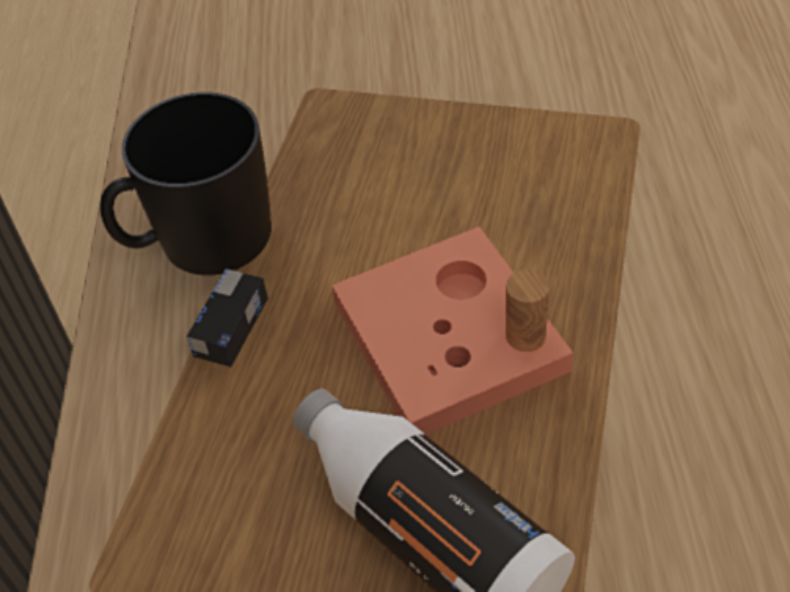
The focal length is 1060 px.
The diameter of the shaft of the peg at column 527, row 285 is 1.0 inches.
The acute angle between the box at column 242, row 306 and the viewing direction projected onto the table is 24°.
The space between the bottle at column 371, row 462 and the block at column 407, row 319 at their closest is 0.4 inches.
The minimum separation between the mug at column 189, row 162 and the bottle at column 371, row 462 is 5.9 inches.
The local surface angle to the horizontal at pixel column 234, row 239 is 85°.
